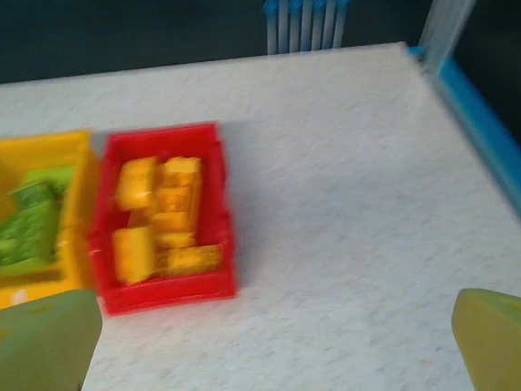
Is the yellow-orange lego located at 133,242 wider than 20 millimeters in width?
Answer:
Yes
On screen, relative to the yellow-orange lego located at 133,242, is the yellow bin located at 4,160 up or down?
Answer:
Up
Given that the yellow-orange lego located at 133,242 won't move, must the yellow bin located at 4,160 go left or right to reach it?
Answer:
Right
